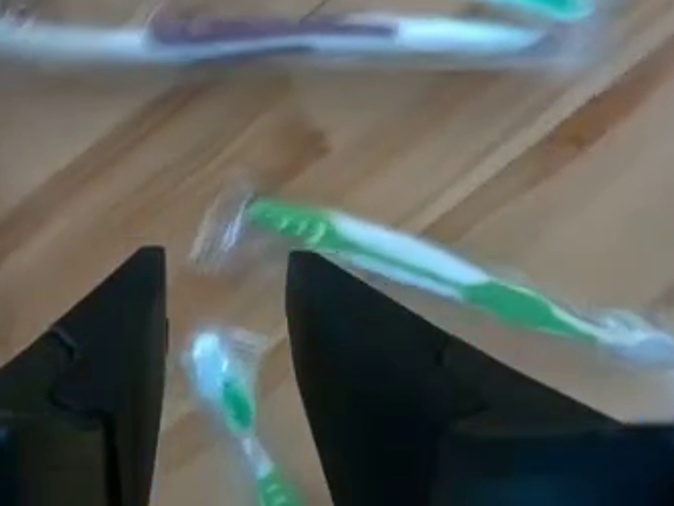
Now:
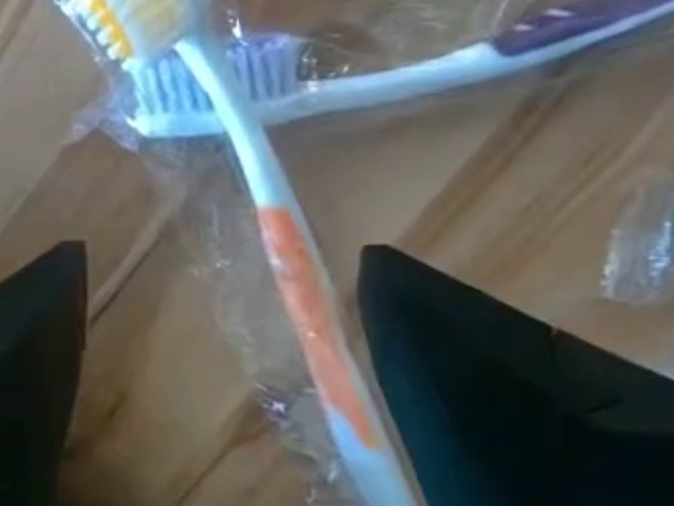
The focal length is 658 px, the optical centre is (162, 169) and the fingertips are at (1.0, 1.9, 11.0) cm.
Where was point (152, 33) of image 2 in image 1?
out of view
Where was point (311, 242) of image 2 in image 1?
out of view
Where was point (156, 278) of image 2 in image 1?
out of view
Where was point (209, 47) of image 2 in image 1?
out of view
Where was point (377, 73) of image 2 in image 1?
[53, 27]
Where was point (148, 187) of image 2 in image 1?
out of view
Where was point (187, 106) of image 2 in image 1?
out of view
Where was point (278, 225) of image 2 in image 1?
out of view
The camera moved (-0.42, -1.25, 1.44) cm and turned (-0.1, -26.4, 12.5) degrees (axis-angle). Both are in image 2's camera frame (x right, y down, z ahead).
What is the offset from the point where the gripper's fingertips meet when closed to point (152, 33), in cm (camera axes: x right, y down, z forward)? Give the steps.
Match in image 1: out of view, so can't triangulate
Depth ≈ 9.5 cm
Right of the camera = (x - centre x) * depth / focal length = (152 - 162) * 9.5 / 658 = -0.1 cm
Down from the camera = (y - centre y) * depth / focal length = (33 - 169) * 9.5 / 658 = -2.0 cm
Offset = (right, down, depth) - fingertips = (-0.1, -2.0, 9.5) - (1.0, 1.9, 11.0) = (-1.1, -3.9, -1.5) cm
Between the fingers? no
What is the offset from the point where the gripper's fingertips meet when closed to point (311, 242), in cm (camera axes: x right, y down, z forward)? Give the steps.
Match in image 1: out of view, so can't triangulate
Depth ≈ 10.8 cm
Right of the camera = (x - centre x) * depth / focal length = (311 - 162) * 10.8 / 658 = 2.4 cm
Down from the camera = (y - centre y) * depth / focal length = (242 - 169) * 10.8 / 658 = 1.2 cm
Offset = (right, down, depth) - fingertips = (2.4, 1.2, 10.8) - (1.0, 1.9, 11.0) = (1.4, -0.7, -0.2) cm
Between the fingers? yes
